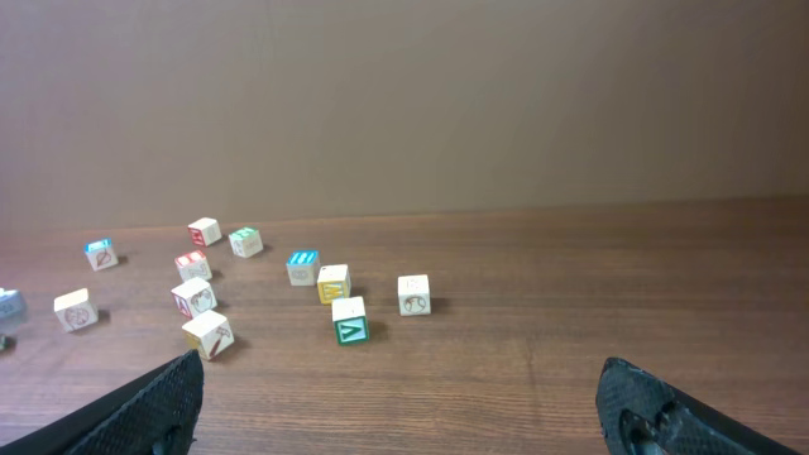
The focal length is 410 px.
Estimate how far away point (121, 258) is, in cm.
58.3
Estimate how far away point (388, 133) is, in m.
0.582
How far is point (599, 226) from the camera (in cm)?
53.4
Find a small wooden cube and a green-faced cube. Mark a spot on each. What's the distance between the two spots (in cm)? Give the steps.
Small wooden cube: at (209, 334), depth ≈ 36.8 cm
Green-faced cube: at (349, 320), depth ≈ 36.9 cm
Offset across the image ≈ 12.7 cm
Depth offset = 36.9 - 36.8 = 0.1 cm
Total distance = √(offset across the image² + depth offset²) = √(12.7² + 0.1²) = 12.7 cm
